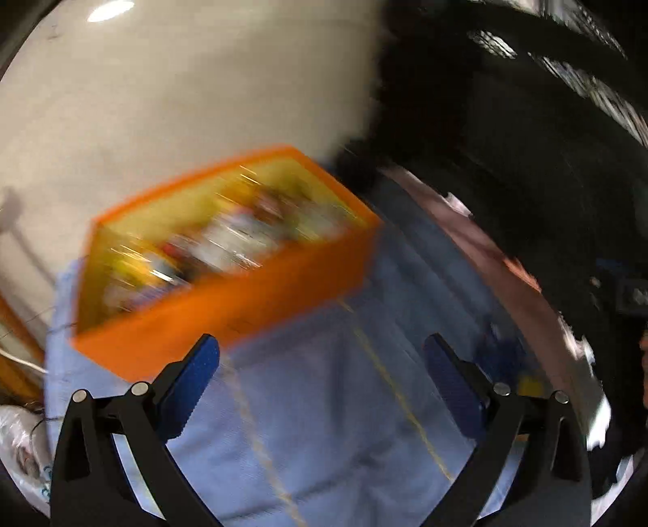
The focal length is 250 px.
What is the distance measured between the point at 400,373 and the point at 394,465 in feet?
0.325

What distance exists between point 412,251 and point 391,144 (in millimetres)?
226

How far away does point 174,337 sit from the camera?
0.187 meters

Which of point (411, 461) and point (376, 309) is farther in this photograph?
point (376, 309)

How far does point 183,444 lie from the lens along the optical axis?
0.168 meters

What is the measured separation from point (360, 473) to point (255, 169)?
1.271ft

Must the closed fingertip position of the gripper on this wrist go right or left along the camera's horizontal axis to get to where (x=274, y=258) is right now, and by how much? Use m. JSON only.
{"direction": "left", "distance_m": 0.037}

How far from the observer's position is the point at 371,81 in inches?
15.40

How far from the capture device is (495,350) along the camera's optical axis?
9.71 inches

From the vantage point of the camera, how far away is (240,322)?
0.738 feet

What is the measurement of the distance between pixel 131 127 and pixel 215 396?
0.413 metres

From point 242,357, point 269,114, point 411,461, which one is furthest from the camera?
point 269,114

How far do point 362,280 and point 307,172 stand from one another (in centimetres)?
15.9

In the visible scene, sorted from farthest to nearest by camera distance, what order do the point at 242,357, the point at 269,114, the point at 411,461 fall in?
the point at 269,114 → the point at 242,357 → the point at 411,461

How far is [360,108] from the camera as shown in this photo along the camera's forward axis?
0.432 metres

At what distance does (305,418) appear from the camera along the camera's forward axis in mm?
207

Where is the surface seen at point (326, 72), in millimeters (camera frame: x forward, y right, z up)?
(349, 9, 355)

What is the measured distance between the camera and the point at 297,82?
34.5 centimetres

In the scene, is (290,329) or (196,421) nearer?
(196,421)

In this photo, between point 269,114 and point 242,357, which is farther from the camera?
point 269,114

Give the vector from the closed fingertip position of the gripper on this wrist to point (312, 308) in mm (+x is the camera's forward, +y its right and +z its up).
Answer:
(149, -10, -10)

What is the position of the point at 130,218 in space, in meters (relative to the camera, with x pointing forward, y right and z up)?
(0.262, -0.262, 0.069)

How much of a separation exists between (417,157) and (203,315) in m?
0.416

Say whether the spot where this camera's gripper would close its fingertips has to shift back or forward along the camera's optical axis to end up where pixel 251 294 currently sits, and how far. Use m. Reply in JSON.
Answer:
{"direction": "forward", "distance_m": 0.074}

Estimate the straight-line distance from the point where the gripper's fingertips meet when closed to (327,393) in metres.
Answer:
0.128

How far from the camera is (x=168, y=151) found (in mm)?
331

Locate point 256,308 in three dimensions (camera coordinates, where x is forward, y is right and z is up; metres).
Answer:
(0.224, -0.060, -0.037)
